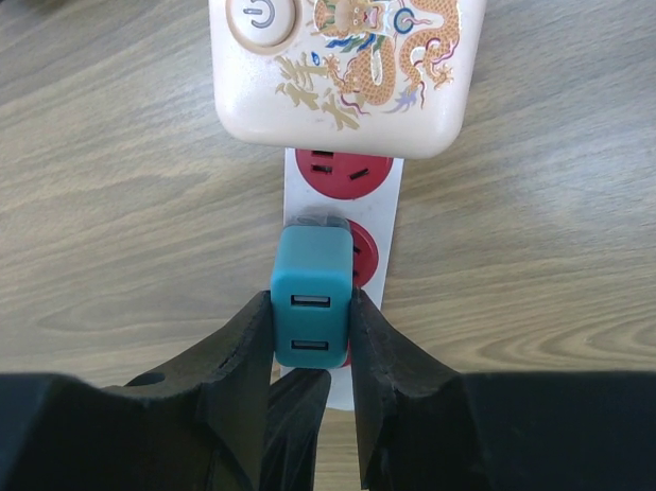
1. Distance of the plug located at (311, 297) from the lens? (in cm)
Around 13.3 cm.
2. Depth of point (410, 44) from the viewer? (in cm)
Roughly 8.4 cm from the viewpoint.
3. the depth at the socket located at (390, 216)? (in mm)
About 177 mm.
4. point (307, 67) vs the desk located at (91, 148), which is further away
I'd go with the desk located at (91, 148).
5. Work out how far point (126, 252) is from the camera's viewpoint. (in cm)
That's 24.7 cm.
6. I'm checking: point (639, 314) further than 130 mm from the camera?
yes
